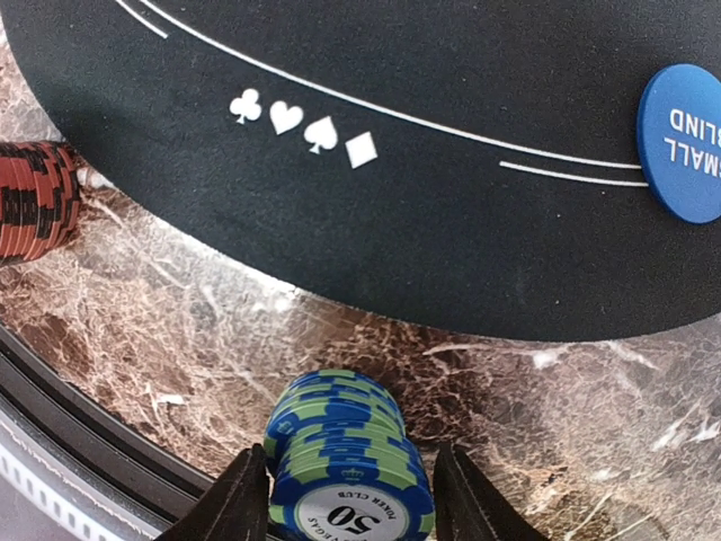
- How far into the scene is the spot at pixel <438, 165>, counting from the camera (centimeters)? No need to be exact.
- 9 centimeters
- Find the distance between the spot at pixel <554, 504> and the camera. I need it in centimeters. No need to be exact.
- 12 centimeters
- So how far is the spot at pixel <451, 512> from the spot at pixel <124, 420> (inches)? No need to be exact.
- 5 inches
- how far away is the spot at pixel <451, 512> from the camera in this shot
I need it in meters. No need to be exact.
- 0.08 meters
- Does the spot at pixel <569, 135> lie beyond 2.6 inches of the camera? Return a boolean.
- true
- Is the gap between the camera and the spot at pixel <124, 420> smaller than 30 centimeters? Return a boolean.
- true
